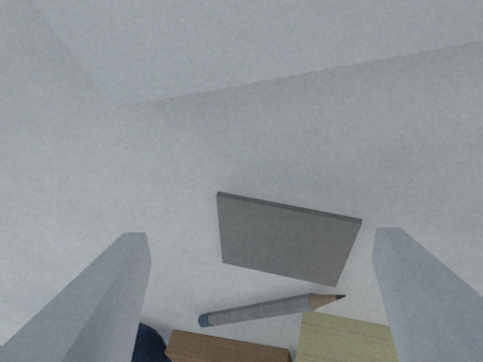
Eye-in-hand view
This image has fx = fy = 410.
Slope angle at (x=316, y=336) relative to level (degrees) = 90
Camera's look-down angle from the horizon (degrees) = 37
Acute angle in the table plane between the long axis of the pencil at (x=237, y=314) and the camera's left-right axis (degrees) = 47
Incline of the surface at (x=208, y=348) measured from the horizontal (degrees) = 90
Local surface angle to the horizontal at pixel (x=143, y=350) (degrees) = 90
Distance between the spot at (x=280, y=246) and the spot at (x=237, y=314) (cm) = 8
